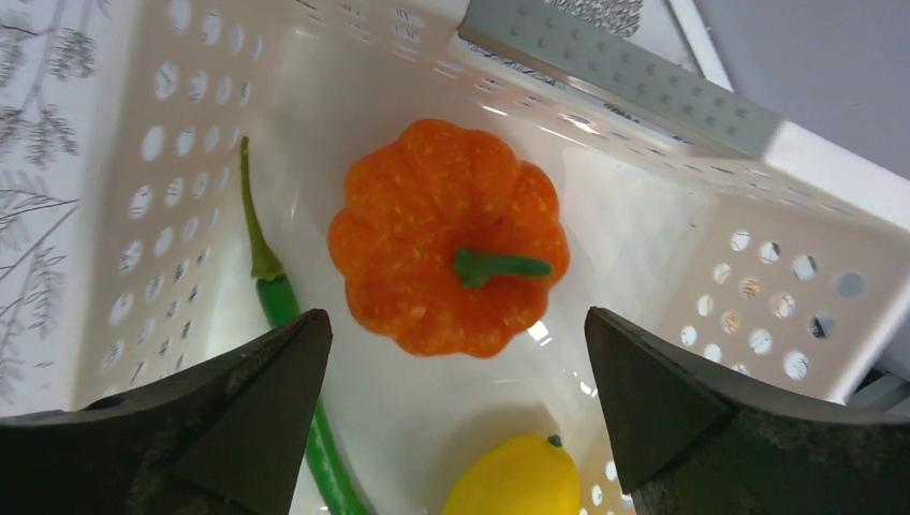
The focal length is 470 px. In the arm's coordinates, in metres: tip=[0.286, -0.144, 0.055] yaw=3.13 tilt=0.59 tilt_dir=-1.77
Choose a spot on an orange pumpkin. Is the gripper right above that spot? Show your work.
Orange pumpkin: at (445, 237)
Where the gripper would land: (456, 319)
Error right in the picture ≈ -0.002 m
Error up in the picture ≈ 0.027 m
Picture right, in the arm's axes = (cos(yaw), sin(yaw)) = (cos(3.13), sin(3.13)) = (-1.000, 0.012)
Picture up, in the arm's axes = (-sin(yaw), cos(yaw)) = (-0.012, -1.000)
Move = error right * picture right + error up * picture up = -0.002 * (-1.000, 0.012) + 0.027 * (-0.012, -1.000) = (0.002, -0.027) m
New position = tip + move = (0.286, -0.144) + (0.002, -0.027) = (0.288, -0.171) m
Length of the move = sqrt(0.002^2 + (-0.027)^2) = 0.027 m
Lined up (within 0.02 m)? 0.027 >= 0.02, so no
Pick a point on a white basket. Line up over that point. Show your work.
White basket: at (355, 87)
Where the gripper would land: (456, 319)
Error right in the picture ≈ -0.032 m
Error up in the picture ≈ 0.074 m
Picture right, in the arm's axes = (cos(yaw), sin(yaw)) = (cos(3.13), sin(3.13)) = (-1.000, 0.012)
Picture up, in the arm's axes = (-sin(yaw), cos(yaw)) = (-0.012, -1.000)
Move = error right * picture right + error up * picture up = -0.032 * (-1.000, 0.012) + 0.074 * (-0.012, -1.000) = (0.031, -0.074) m
New position = tip + move = (0.286, -0.144) + (0.031, -0.074) = (0.317, -0.218) m
Length of the move = sqrt(0.031^2 + (-0.074)^2) = 0.080 m
Lined up before moving (within 0.02 m)? 0.080 >= 0.02, so no
